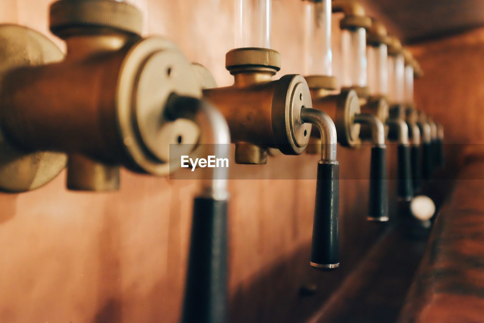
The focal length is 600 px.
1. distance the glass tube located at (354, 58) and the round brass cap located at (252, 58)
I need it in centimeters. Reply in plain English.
In the real scene, the glass tube located at (354, 58) and the round brass cap located at (252, 58) are separated by 43.6 cm, point to point.
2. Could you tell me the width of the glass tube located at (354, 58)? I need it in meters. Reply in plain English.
The true width of the glass tube located at (354, 58) is 0.035 m.
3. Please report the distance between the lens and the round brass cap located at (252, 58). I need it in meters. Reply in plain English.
The z-distance from the camera to the round brass cap located at (252, 58) is 0.482 m.
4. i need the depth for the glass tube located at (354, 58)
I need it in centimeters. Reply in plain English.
From the viewpoint of this photo, the glass tube located at (354, 58) is 88.3 cm away.
